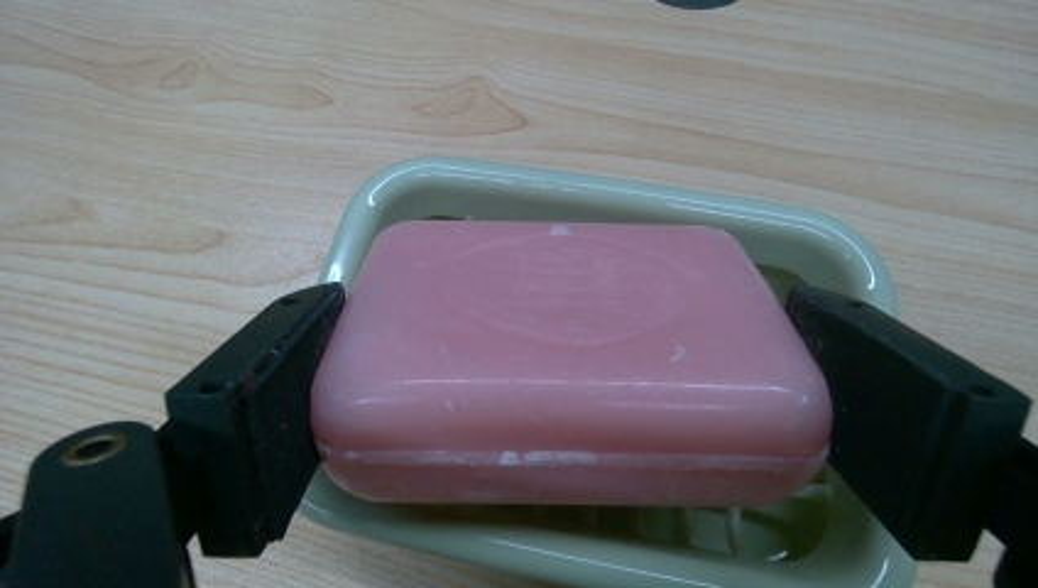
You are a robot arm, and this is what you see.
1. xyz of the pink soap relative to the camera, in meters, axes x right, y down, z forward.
(0.007, 0.009, 0.072)
